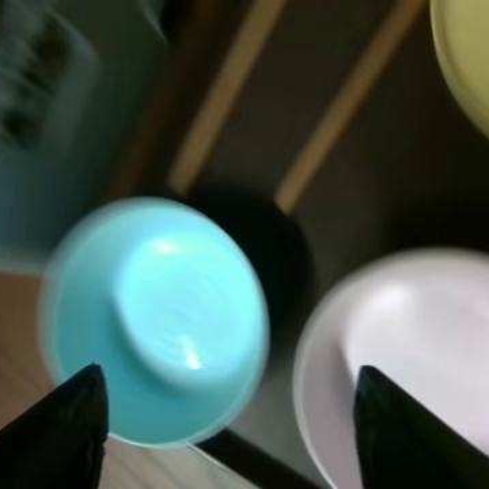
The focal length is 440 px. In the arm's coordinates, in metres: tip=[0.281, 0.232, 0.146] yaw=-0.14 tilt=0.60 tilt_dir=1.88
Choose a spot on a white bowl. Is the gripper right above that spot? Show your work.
White bowl: pixel (444, 317)
Spot straight below the gripper: (294, 345)
Error right in the image ≈ 0.068 m
Error up in the image ≈ 0.012 m
Image right, in the arm's axes = (cos(yaw), sin(yaw)) = (cos(-0.14), sin(-0.14)) = (0.990, -0.140)
Image up, in the arm's axes = (-sin(yaw), cos(yaw)) = (0.140, 0.990)
Move = error right × image right + error up × image up = 0.068 × (0.990, -0.140) + 0.012 × (0.140, 0.990) = (0.069, 0.002) m
Goal = tip + move = (0.281, 0.232) + (0.069, 0.002) = (0.350, 0.234) m
Distance to move = √(0.069² + 0.002²) = 0.069 m
Lined up (within 0.02 m)? 0.069 ≥ 0.02, so no
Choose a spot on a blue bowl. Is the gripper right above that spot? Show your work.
Blue bowl: pixel (155, 314)
Spot straight below the gripper: (294, 345)
Error right in the image ≈ -0.090 m
Error up in the image ≈ 0.010 m
Image right, in the arm's axes = (cos(yaw), sin(yaw)) = (cos(-0.14), sin(-0.14)) = (0.990, -0.140)
Image up, in the arm's axes = (-sin(yaw), cos(yaw)) = (0.140, 0.990)
Move = error right × image right + error up × image up = -0.090 × (0.990, -0.140) + 0.010 × (0.140, 0.990) = (-0.088, 0.022) m
Goal = tip + move = (0.281, 0.232) + (-0.088, 0.022) = (0.193, 0.254) m
Distance to move = √((-0.088)² + 0.022²) = 0.091 m
Lined up (within 0.02 m)? 0.091 ≥ 0.02, so no
